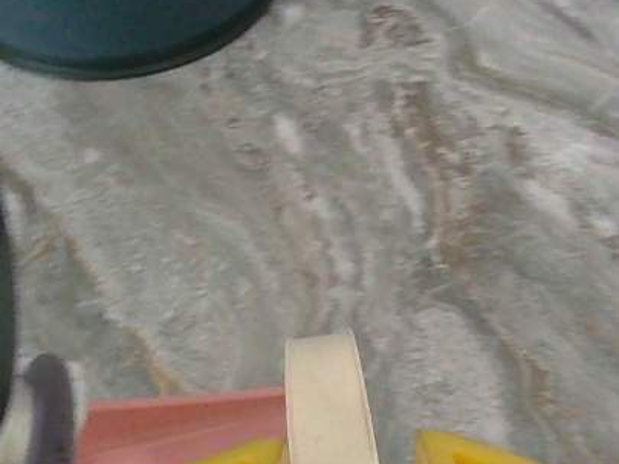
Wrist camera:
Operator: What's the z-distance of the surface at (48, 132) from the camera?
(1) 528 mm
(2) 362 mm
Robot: (2) 362 mm
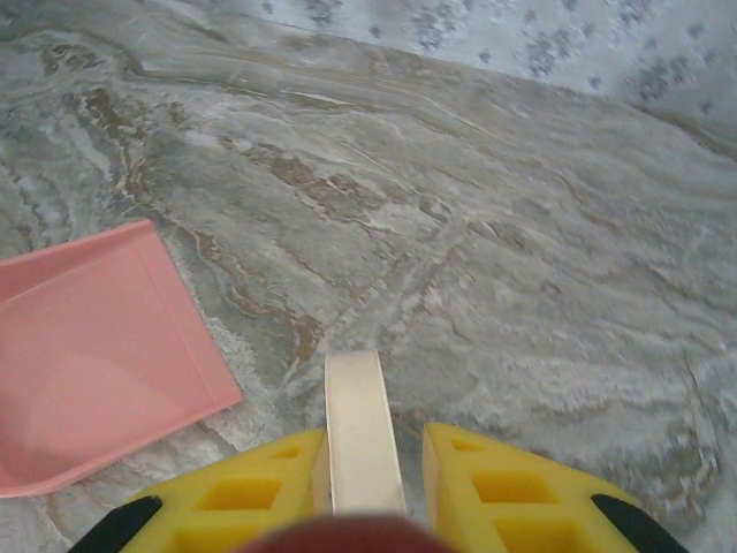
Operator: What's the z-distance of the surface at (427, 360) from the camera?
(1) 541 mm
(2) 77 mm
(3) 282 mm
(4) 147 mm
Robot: (3) 282 mm
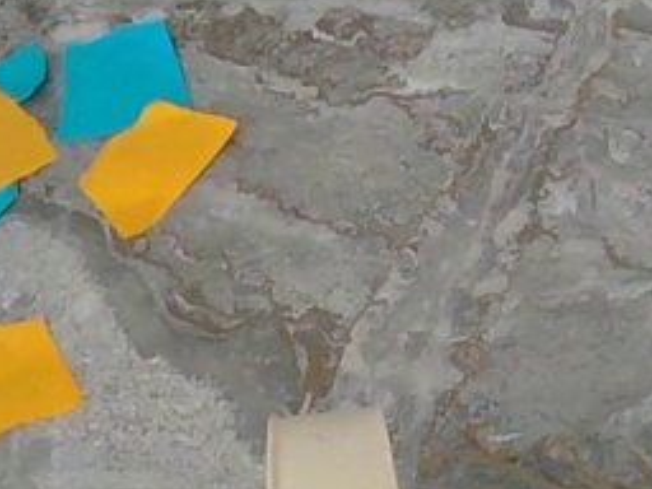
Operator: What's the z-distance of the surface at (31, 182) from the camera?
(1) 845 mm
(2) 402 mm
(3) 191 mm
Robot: (2) 402 mm
